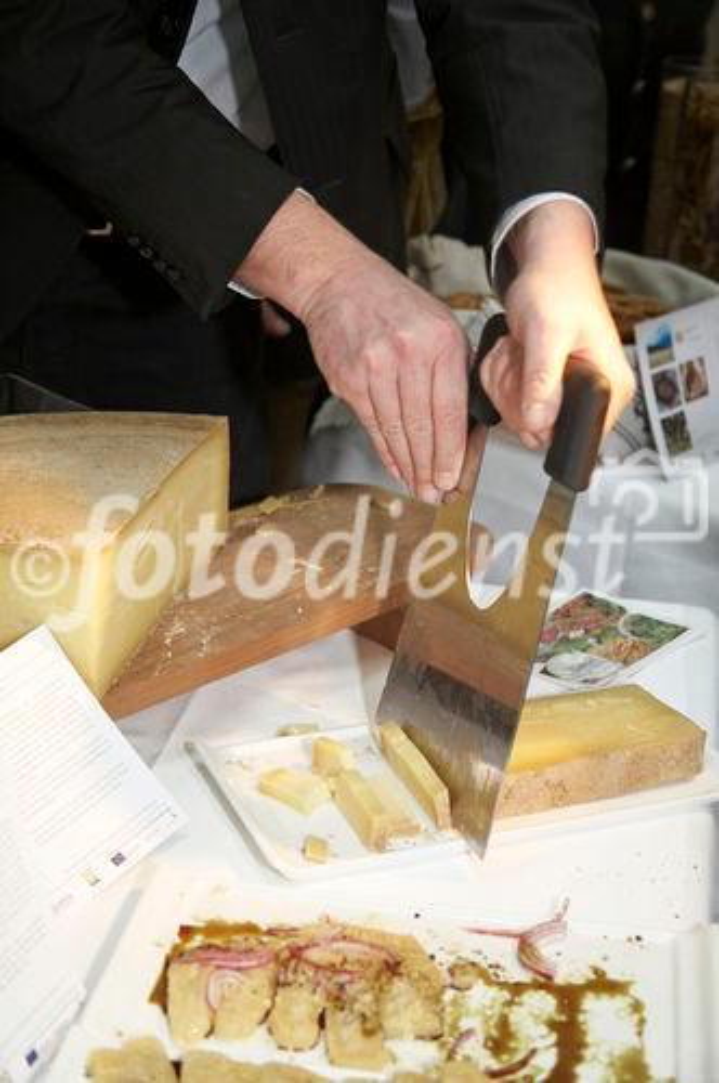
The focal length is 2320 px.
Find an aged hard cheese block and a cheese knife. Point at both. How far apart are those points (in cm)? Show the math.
Aged hard cheese block: at (596, 748), depth ≈ 136.7 cm
Cheese knife: at (497, 640), depth ≈ 134.0 cm
Gap in the image plane ≈ 8.9 cm
Depth gap = 136.7 - 134.0 = 2.7 cm
Distance = sqrt(gap in the image plane^2 + depth gap^2) = sqrt(8.9^2 + 2.7^2) = 9.3 cm
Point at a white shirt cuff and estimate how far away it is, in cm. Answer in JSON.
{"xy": [520, 213], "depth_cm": 152.0}
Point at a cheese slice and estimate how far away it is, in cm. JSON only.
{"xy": [416, 774], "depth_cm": 136.5}
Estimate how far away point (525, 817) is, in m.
1.348
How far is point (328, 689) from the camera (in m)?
1.528
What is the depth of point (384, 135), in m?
1.793
